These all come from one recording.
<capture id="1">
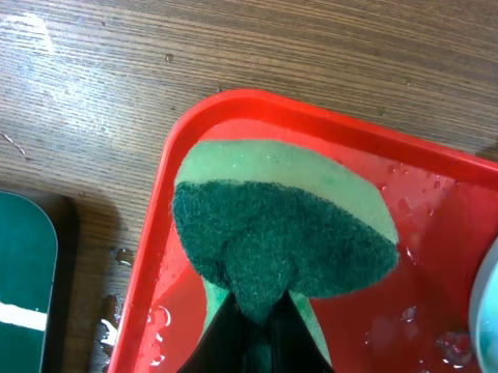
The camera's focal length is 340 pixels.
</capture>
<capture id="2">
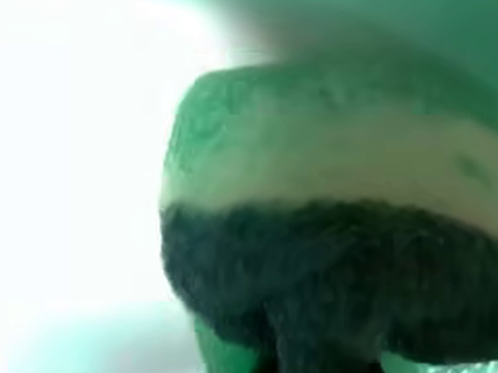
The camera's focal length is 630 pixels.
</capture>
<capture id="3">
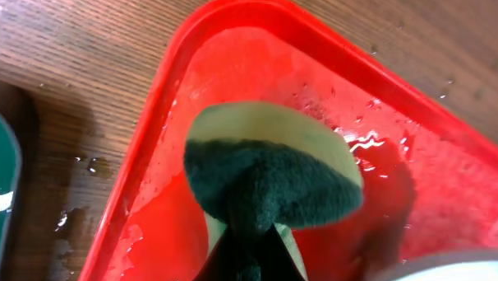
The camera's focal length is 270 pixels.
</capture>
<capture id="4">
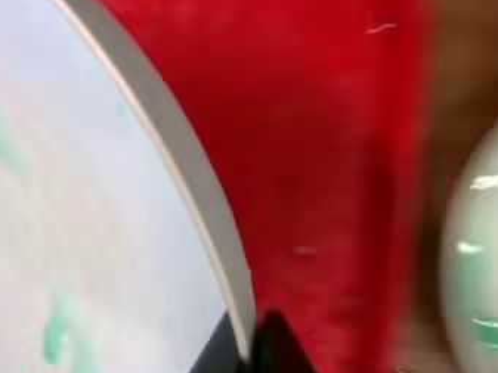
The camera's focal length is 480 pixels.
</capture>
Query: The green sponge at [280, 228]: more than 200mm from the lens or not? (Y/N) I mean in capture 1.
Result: N
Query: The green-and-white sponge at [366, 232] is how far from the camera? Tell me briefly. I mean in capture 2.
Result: 84mm, roughly.
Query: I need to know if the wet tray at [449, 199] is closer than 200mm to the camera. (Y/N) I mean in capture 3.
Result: N
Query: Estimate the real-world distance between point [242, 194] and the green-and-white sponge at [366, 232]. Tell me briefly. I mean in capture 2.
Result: About 17mm apart.
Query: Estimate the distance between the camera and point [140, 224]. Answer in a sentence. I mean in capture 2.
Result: That's 89mm.
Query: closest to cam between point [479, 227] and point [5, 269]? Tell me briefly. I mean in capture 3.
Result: Point [5, 269], it seems.
